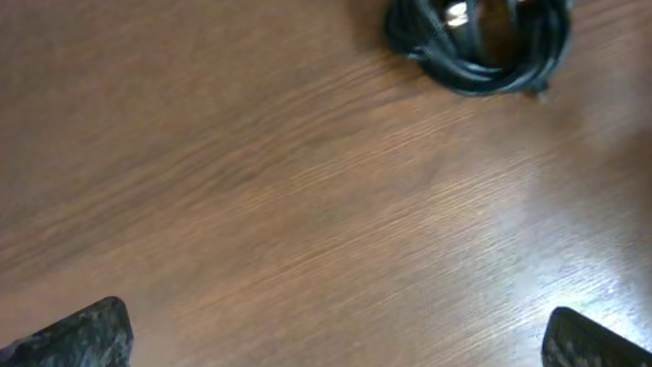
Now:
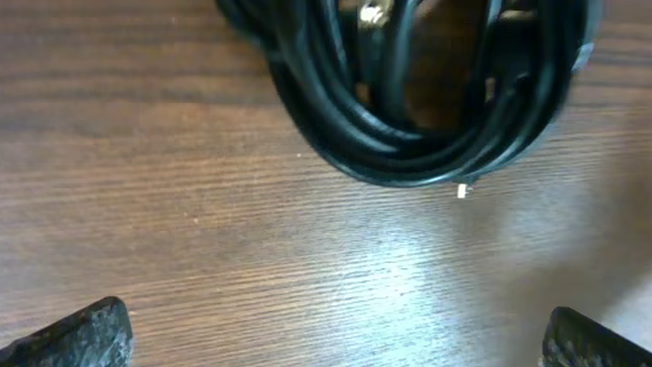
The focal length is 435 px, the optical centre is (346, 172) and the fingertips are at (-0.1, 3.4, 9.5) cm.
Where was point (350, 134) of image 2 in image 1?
[467, 77]
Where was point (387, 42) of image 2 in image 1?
[468, 30]
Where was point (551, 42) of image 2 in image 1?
[547, 0]
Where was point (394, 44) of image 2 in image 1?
[471, 29]
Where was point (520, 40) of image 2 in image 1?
[531, 6]
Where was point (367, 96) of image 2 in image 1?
[468, 59]
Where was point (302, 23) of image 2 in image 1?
[429, 38]
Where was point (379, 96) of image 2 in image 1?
[474, 55]
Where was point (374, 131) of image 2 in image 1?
[478, 72]
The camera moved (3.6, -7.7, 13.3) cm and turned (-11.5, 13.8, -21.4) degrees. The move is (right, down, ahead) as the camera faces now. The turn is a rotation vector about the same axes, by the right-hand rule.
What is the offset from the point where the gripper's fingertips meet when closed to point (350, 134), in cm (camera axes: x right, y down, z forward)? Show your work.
In image 1: (467, 77)
Lens distortion: small
Corrected for the turn = (467, 77) rotated by (11.5, -13.8, 21.4) degrees = (407, 22)
Parallax in y = 22 - 134 = -112 px
Pixels from centre = 22 - 172 = -150 px
Depth = (focal length * move down - pixels from centre * move ahead) / parallax = (435 * (-7.7) - (-150) * 13.3) / (-112) = (-3349.5 - (-1995)) / (-112) = -1354.5 / (-112) = 12.1 cm
Right of the camera = (x - centre x) * depth / focal length = (350 - 346) * 12.1 / 435 = 0.1 cm
Down from the camera = (y - centre y) * depth / focal length = (134 - 172) * 12.1 / 435 = -1.1 cm
Offset = (right, down, depth) - fingertips = (0.1, -1.1, 12.1) - (-0.1, 3.4, 9.5) = (0.2, -4.5, 2.6) cm
Between the fingers? no
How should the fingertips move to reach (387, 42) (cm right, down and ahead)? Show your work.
In image 1: (468, 30)
Lens distortion: small
Corrected for the turn = (468, 30) rotated by (11.5, -13.8, 21.4) degrees = (428, -24)
Parallax in y = -24 - 42 = -66 px
Pixels from centre = -24 - 172 = -196 px
Depth = (focal length * move down - pixels from centre * move ahead) / parallax = (435 * (-7.7) - (-196) * 13.3) / (-66) = (-3349.5 - (-2606.8)) / (-66) = -742.7 / (-66) = 11.3 cm
Right of the camera = (x - centre x) * depth / focal length = (387 - 346) * 11.3 / 435 = 1.1 cm
Down from the camera = (y - centre y) * depth / focal length = (42 - 172) * 11.3 / 435 = -3.4 cm
Offset = (right, down, depth) - fingertips = (1.1, -3.4, 11.3) - (-0.1, 3.4, 9.5) = (1.2, -6.8, 1.8) cm
Between the fingers? no
